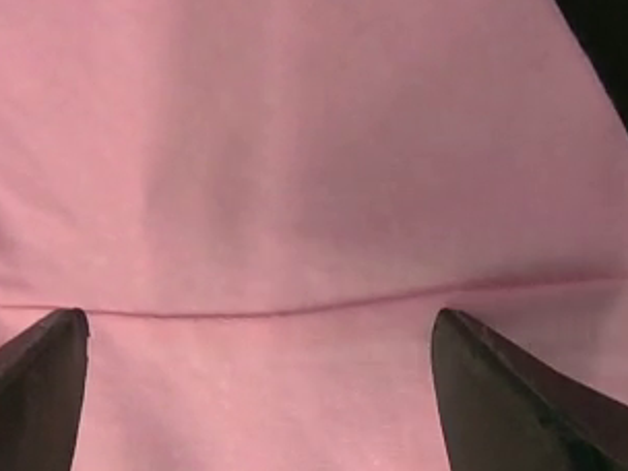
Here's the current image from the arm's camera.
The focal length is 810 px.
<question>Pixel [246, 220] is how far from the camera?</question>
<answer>approx. 0.168 metres</answer>
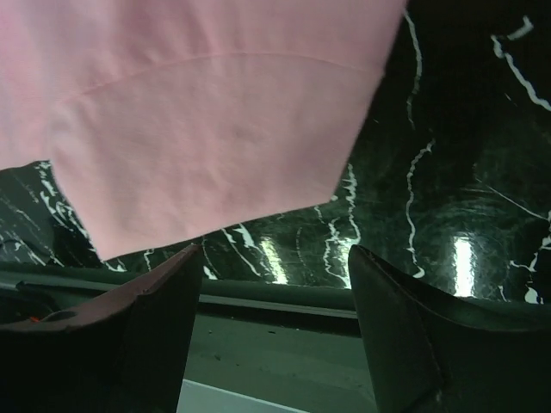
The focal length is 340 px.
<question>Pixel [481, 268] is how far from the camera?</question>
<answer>approx. 0.156 metres</answer>
